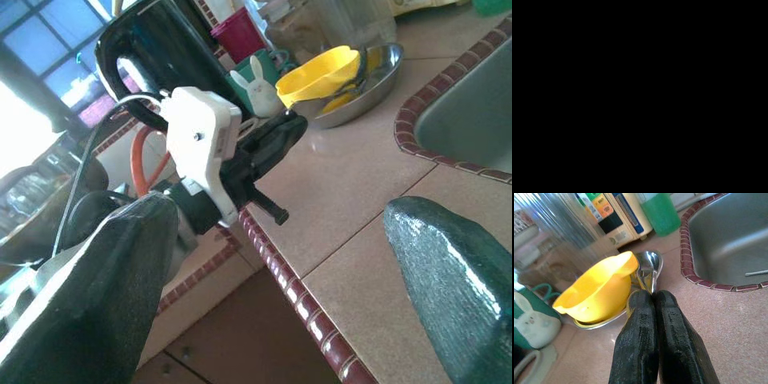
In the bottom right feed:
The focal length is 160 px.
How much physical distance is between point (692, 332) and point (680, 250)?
217 mm

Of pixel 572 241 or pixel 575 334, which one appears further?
pixel 572 241

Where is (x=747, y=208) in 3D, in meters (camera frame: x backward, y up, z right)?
(-0.356, 0.179, 0.239)

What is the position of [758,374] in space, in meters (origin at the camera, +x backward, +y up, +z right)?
(-0.098, -0.053, 0.072)

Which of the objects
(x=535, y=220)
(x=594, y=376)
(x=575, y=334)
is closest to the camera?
(x=594, y=376)

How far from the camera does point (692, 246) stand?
0.952ft

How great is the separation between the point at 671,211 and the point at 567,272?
242 millimetres

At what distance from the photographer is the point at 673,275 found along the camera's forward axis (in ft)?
0.73

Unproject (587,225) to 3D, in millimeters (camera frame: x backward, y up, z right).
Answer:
(-305, 121, -105)

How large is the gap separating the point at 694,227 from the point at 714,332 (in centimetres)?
29.2

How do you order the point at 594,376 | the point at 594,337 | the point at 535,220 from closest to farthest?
the point at 594,376 < the point at 594,337 < the point at 535,220

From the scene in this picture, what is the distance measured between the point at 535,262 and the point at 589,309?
18.3 cm

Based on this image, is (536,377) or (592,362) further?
(536,377)

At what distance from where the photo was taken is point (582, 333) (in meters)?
0.25

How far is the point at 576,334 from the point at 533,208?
0.23 m

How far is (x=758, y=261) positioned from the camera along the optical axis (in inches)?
13.86

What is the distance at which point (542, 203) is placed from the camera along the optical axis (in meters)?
0.27

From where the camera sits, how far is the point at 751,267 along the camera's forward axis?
0.35 m

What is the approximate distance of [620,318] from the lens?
0.699ft

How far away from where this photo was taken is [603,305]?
19.4 centimetres

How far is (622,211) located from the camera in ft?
1.08

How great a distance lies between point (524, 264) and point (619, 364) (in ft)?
1.05

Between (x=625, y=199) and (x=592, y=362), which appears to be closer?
(x=592, y=362)
